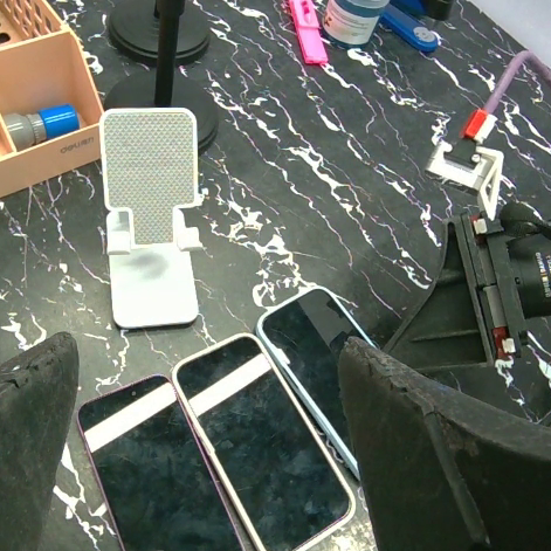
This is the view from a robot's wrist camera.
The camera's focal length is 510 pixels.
I need to line up with the phone at pixel <281, 479>. How far sideways in cm? Count left as positive.
-4.7

What's the approach distance from the fingertips to the phone at pixel <281, 479> in cm?
3.7

